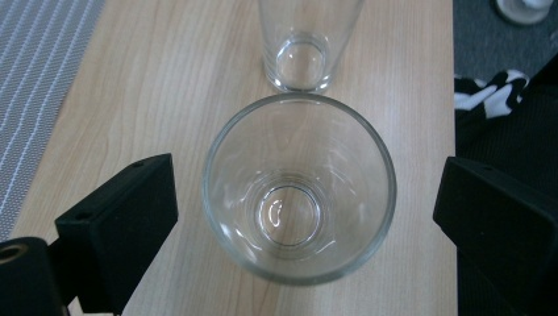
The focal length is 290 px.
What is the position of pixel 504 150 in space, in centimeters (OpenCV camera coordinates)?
(17.2, -0.6, 21.6)

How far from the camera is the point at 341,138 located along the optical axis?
11.3 centimetres

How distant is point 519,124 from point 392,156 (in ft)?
0.328

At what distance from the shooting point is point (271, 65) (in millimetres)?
202

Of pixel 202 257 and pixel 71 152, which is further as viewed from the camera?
pixel 71 152

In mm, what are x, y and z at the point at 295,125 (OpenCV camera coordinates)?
(7, -13, 118)

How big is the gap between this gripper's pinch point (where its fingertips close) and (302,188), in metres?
0.086

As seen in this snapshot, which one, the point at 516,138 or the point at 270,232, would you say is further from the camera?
the point at 516,138

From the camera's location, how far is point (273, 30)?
0.170 metres

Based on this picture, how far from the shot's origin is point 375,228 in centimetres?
9.2

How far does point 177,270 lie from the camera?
0.619ft

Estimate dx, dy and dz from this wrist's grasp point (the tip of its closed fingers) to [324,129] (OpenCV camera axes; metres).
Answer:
(0.009, -0.019, 0.002)

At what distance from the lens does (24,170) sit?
207 mm

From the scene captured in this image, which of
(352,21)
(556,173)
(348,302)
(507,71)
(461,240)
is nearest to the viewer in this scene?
(461,240)

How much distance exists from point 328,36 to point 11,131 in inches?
9.54

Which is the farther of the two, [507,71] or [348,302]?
[507,71]

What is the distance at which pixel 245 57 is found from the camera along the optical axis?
23.3 cm

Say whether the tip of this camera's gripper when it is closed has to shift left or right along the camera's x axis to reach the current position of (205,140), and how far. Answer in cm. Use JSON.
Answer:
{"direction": "left", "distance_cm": 6.4}

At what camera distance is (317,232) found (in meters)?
0.192

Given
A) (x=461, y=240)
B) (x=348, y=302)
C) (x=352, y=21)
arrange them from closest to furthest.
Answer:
(x=461, y=240) → (x=352, y=21) → (x=348, y=302)

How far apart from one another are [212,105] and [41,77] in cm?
14.1

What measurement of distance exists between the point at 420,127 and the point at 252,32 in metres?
0.156

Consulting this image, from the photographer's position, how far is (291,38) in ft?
0.560

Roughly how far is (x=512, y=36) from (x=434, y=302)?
110.8 cm

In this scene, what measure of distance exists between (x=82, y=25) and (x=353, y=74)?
232 millimetres

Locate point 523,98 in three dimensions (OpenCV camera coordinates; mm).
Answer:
(188, -46, 218)

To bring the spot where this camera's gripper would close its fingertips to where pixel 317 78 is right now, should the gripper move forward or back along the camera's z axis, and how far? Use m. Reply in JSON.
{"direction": "forward", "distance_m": 0.087}
